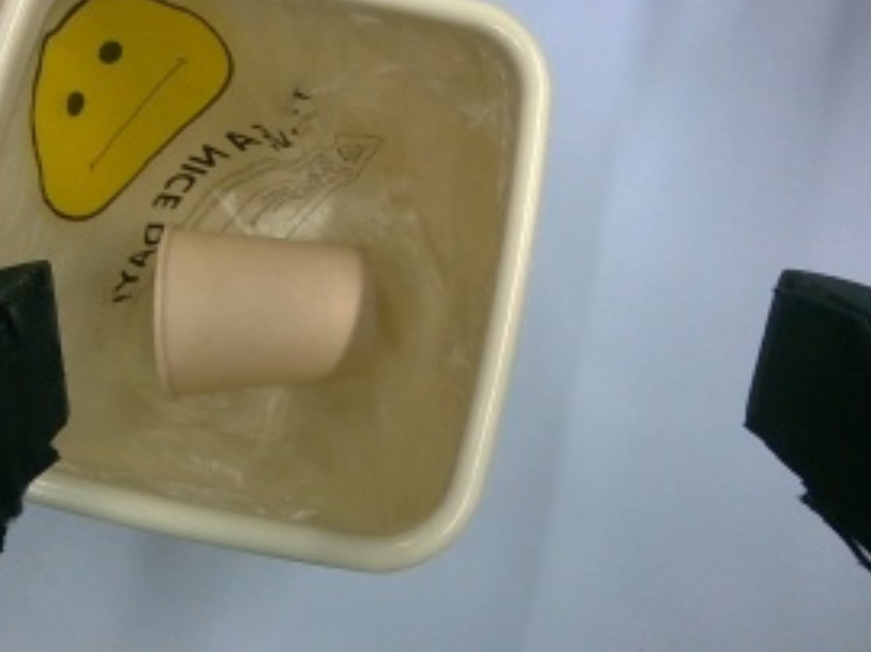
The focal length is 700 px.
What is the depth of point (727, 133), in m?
0.333
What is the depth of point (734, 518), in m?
0.306
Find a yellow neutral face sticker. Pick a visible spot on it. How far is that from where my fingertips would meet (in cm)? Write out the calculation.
Where the fingertips would meet: at (404, 306), depth ≈ 11.2 cm
Yellow neutral face sticker: at (117, 101), depth ≈ 24.4 cm
Ahead = object depth - fingertip depth = 24.4 - 11.2 = 13.2 cm
Right of the fingertips ≈ -8.8 cm
Down from the fingertips ≈ -6.4 cm
Distance = √(ahead² + right² + down²) = √(13.2² + (-8.8)² + (-6.4)²) = 17.1 cm
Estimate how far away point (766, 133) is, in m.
0.333
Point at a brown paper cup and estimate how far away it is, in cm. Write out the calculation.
Position in the image: (255, 313)
Edges: (155, 311), (377, 311)
Apparent size = 377 - 155 = 222 px
Physical size ≈ 8.2 cm
Distance = focal length · physical size / apparent size = 700 · 8.2 / 222 = 25.9 cm
